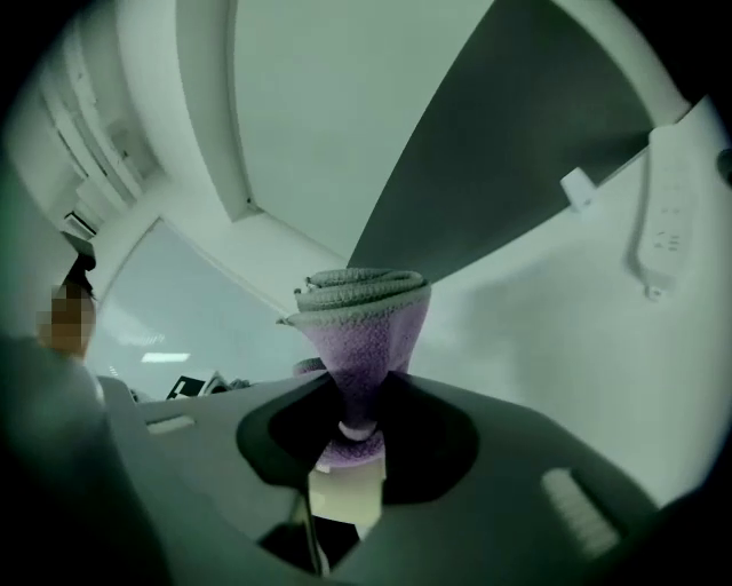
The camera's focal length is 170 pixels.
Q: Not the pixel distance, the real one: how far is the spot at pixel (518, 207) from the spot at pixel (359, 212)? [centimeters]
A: 51.8
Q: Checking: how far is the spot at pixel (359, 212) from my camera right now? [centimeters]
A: 61.8
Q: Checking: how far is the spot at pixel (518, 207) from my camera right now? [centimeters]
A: 19.9
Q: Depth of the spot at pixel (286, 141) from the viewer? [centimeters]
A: 47.4
